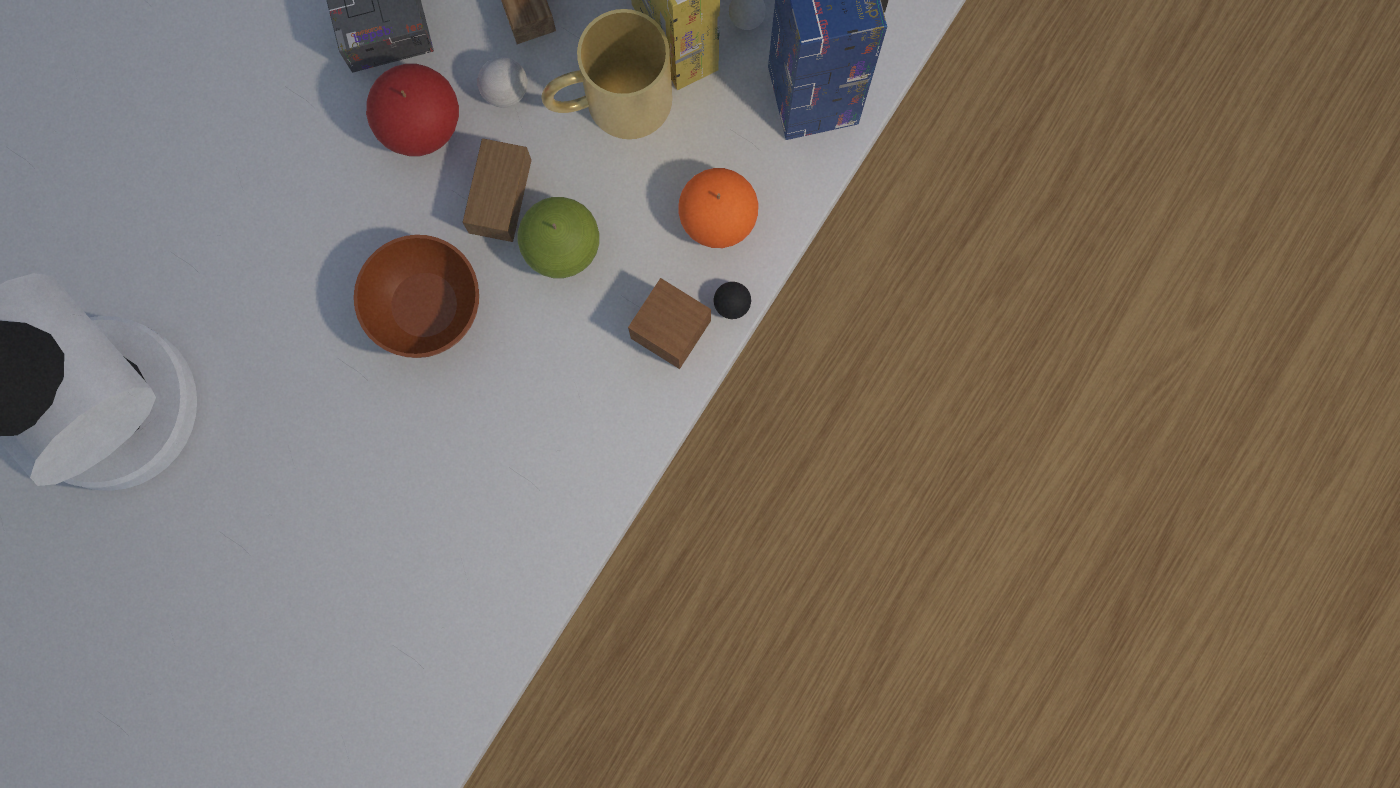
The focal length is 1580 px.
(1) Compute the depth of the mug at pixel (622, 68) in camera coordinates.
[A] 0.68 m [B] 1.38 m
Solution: B
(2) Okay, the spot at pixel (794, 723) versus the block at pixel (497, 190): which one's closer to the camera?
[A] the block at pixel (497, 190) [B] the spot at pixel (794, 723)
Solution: A
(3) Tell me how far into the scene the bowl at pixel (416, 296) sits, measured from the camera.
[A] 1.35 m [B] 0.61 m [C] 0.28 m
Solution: A
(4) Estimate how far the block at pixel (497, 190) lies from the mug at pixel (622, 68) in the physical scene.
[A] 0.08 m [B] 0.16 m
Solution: B
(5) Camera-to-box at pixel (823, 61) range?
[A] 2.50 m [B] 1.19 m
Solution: B
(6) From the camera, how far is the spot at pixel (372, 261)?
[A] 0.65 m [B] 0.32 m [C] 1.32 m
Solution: C
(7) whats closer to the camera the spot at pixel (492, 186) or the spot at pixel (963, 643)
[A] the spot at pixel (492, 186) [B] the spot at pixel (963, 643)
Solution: A
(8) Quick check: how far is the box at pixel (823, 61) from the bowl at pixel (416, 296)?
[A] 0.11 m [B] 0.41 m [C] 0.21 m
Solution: B
